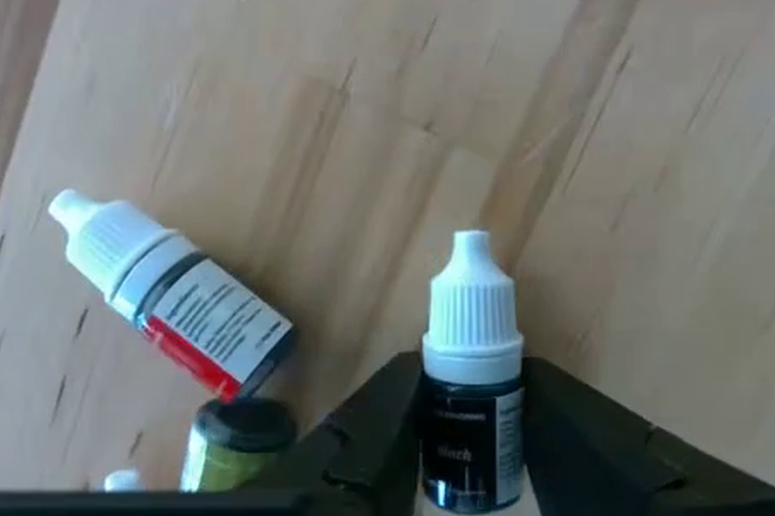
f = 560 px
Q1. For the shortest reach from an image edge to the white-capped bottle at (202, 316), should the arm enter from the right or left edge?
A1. left

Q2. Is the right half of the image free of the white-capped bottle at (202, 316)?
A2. yes

